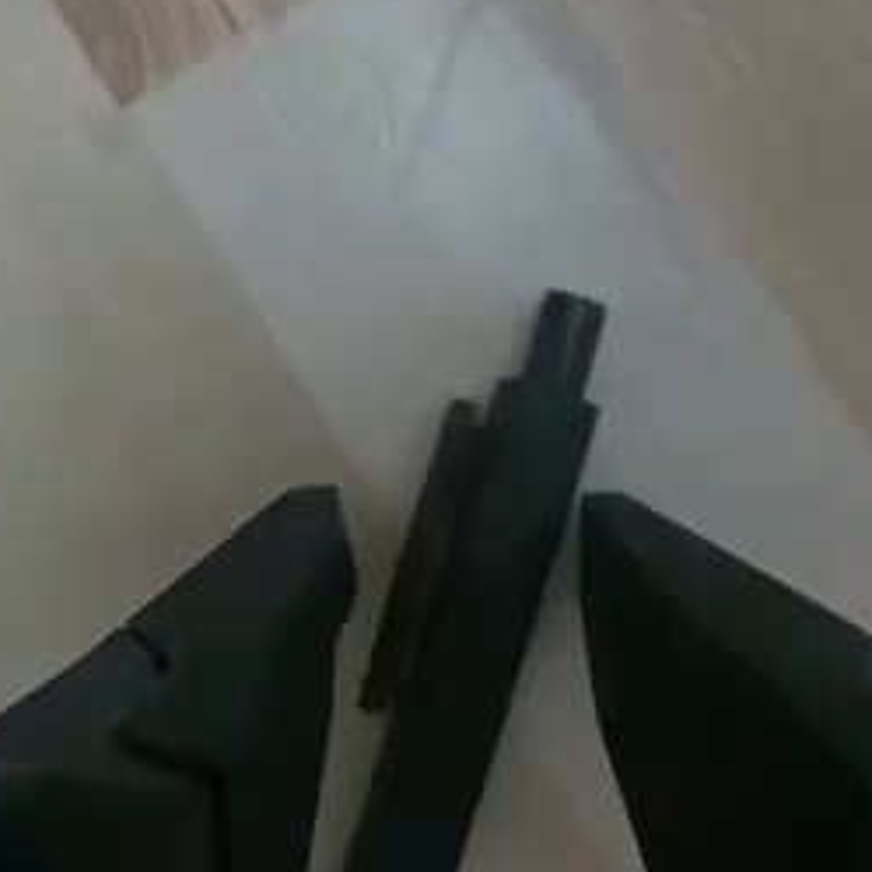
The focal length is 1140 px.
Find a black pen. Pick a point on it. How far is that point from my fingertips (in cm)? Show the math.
Where the fingertips would meet: pixel (457, 532), depth ≈ 10.9 cm
Black pen: pixel (492, 488), depth ≈ 9.9 cm
Ahead = object depth − fingertip depth = 9.9 − 10.9 = -1.0 cm
Right of the fingertips ≈ 0.2 cm
Down from the fingertips ≈ -0.6 cm
Total distance = √(ahead² + right² + down²) = √((-1.0)² + 0.2² + (-0.6)²) = 1.2 cm
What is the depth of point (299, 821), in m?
0.09
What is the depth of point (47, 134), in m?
0.10
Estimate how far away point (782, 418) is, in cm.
10.2
